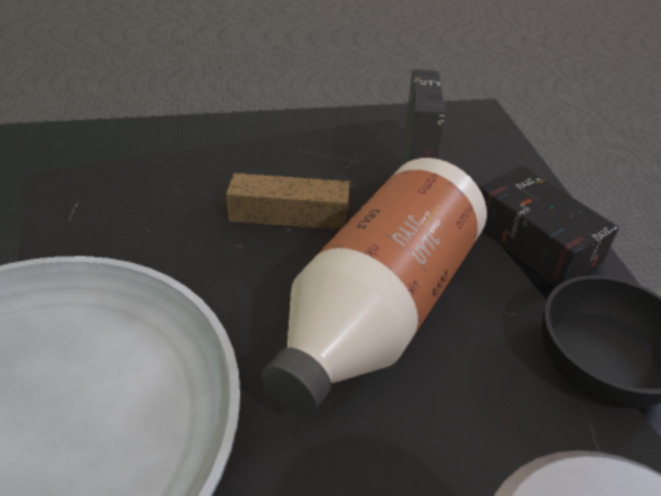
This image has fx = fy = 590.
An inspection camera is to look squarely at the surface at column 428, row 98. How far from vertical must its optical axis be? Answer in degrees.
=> 0
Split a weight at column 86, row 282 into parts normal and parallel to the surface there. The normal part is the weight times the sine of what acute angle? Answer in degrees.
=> 57
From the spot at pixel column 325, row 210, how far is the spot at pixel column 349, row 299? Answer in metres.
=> 0.13
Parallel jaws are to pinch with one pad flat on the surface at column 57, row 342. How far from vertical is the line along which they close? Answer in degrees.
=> 0
